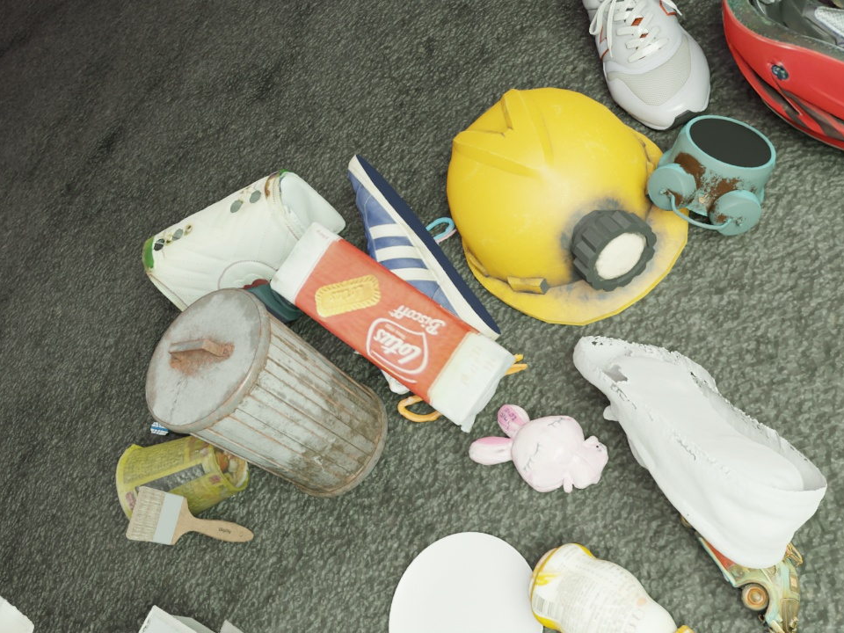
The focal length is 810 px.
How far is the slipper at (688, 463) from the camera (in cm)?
55.9
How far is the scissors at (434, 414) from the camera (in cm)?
72.7
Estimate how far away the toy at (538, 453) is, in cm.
65.3
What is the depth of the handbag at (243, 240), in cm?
91.5
